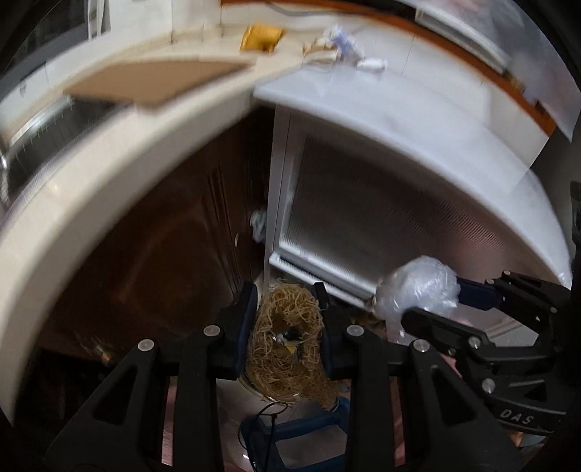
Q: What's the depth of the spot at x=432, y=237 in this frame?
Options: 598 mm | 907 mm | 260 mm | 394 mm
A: 260 mm
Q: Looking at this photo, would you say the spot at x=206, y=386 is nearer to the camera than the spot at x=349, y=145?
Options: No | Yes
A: Yes
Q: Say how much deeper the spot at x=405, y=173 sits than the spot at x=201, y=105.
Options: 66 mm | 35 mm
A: 35 mm
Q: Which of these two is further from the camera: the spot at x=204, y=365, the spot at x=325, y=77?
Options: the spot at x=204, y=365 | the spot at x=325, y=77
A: the spot at x=325, y=77
